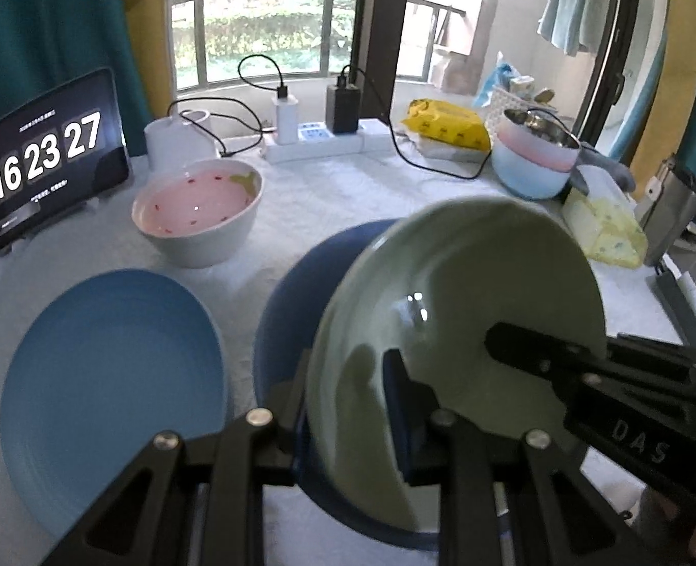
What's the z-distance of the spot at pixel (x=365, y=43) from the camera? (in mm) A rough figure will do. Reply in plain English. Measured from the camera, the spot at pixel (x=365, y=43) is 432 millimeters away.
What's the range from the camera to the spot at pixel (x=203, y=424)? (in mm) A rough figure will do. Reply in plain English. The picture puts the spot at pixel (x=203, y=424) at a depth of 150 millimeters.
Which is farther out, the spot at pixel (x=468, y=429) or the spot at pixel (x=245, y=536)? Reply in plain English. Between the spot at pixel (x=245, y=536) and the spot at pixel (x=468, y=429), the one that lies farther from the camera is the spot at pixel (x=468, y=429).
